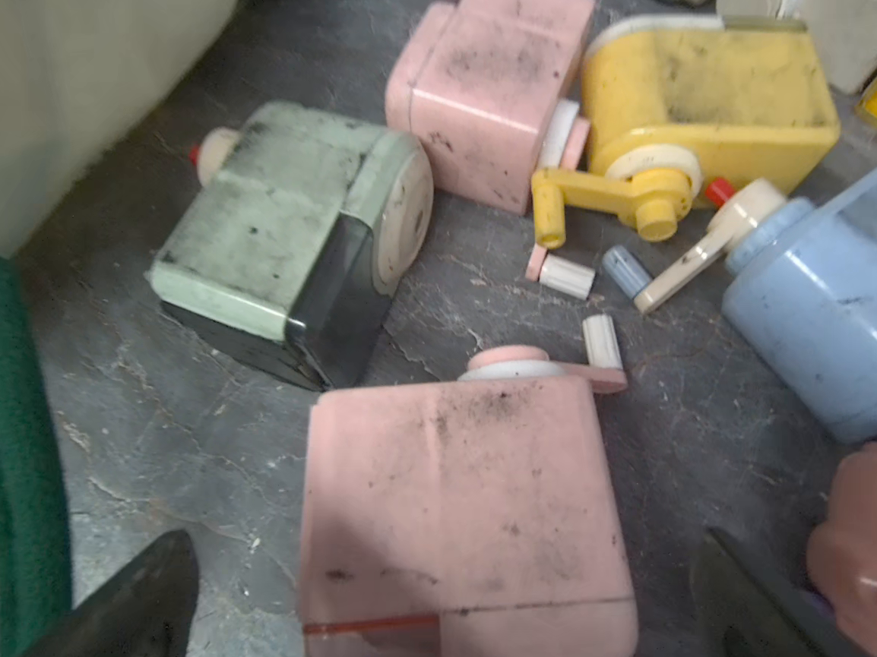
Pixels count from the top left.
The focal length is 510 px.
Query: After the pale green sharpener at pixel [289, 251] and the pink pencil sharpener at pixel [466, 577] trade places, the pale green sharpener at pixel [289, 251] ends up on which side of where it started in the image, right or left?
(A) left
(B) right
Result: B
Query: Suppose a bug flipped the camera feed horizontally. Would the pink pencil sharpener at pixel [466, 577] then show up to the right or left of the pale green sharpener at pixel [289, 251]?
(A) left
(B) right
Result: A
